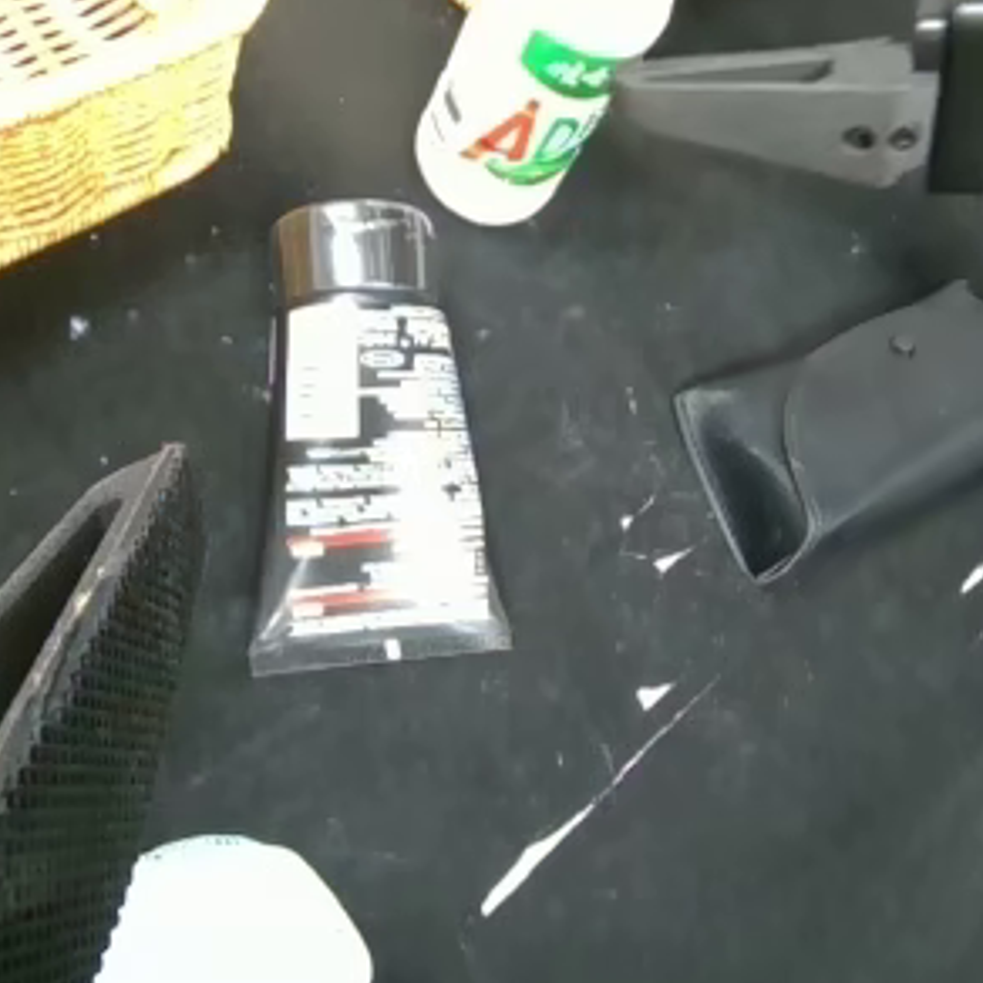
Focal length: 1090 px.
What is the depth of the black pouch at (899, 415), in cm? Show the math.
Actual size ≈ 6.5 cm
Edge pixels: (856, 328), (938, 494)
Size in pixels = √((938 - 856)² + (494 - 328)²) = 185 px
Depth = focal length × actual size / size in pixels = 1090 × 6.5 / 185 = 38.3 cm
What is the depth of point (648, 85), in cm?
26.2
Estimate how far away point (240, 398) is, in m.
0.32
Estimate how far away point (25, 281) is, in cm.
31.0
